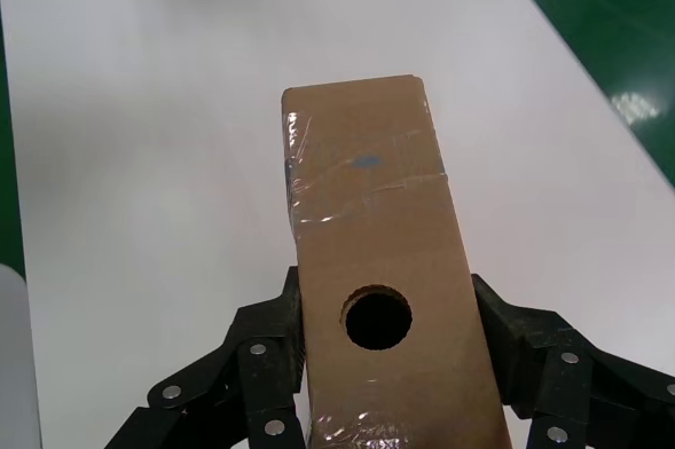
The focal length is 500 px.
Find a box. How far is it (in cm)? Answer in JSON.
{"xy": [410, 440], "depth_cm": 12.8}
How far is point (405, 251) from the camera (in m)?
0.150
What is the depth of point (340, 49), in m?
0.530
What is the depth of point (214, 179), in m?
0.463
